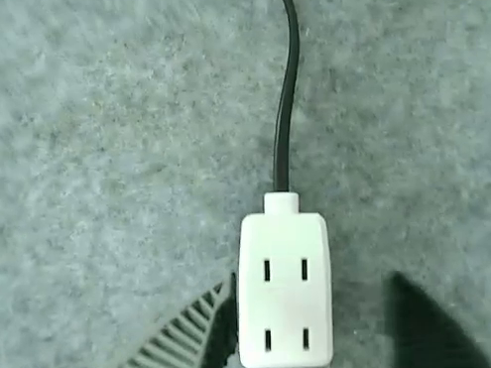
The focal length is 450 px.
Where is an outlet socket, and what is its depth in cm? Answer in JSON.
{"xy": [286, 291], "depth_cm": 13.9}
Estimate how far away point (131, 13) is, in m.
0.17
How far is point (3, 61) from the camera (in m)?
0.16
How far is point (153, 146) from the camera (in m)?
0.16
